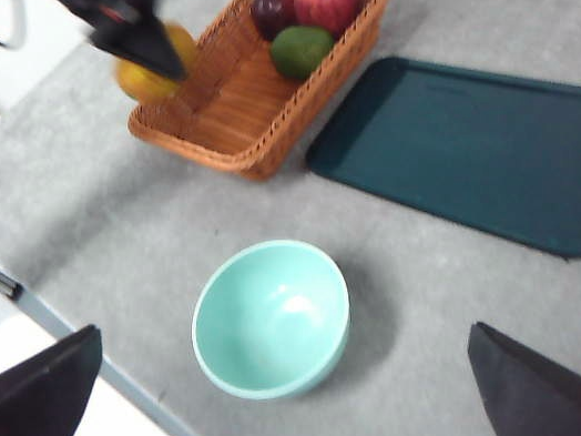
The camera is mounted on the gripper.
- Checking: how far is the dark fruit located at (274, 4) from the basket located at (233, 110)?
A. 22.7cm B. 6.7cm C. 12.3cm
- C
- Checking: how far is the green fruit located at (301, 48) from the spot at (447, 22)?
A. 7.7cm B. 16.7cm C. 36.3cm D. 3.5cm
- B
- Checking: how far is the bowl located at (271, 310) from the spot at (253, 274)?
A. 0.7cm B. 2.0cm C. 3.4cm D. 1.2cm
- C
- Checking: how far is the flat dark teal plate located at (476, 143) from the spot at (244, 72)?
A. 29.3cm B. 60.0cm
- A
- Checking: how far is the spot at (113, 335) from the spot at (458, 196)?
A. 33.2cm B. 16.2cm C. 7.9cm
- A
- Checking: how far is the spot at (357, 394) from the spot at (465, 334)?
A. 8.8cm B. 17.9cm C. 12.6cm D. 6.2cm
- A
